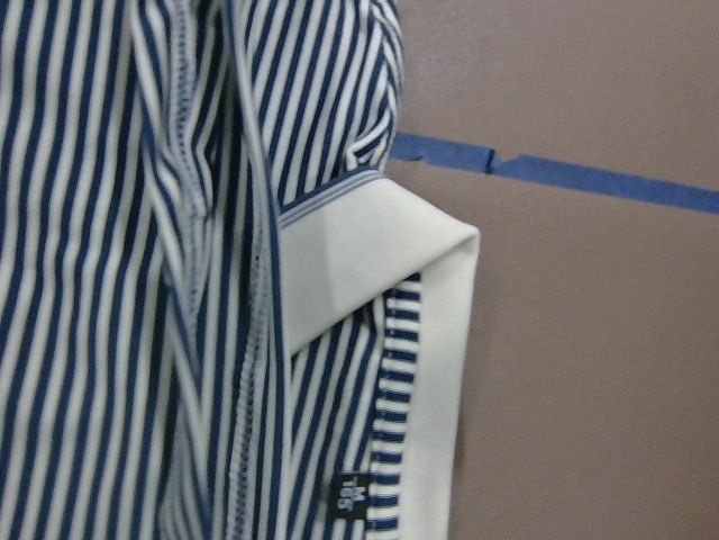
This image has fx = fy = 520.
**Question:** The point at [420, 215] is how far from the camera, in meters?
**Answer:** 0.175 m

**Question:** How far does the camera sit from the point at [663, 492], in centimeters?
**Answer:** 20.4 cm

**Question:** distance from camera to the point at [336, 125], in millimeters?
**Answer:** 177 mm

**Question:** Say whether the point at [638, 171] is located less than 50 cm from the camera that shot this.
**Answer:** Yes

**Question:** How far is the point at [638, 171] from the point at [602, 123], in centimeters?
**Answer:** 2.5 cm

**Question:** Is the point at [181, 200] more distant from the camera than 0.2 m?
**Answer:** No

